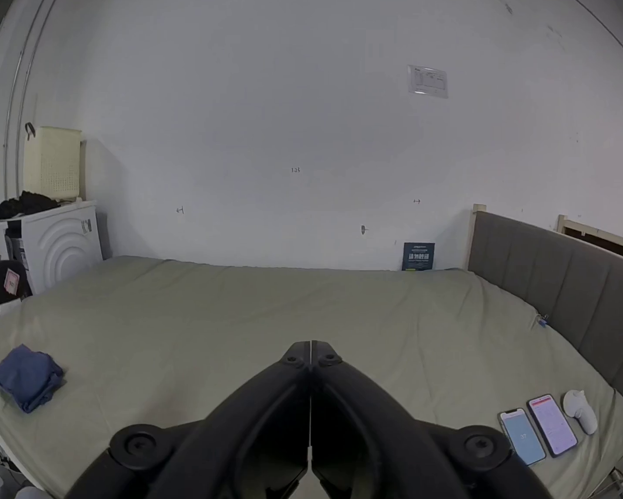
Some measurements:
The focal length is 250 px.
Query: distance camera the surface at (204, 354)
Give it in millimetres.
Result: Roughly 549 mm from the viewpoint.
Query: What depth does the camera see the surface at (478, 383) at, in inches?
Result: Around 17.0 in.
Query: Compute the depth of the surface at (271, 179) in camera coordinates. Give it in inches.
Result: 45.9 in or so.
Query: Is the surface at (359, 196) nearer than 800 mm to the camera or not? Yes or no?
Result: No
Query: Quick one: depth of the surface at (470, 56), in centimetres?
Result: I'd say 90.4 cm.
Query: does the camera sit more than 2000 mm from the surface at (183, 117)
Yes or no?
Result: No
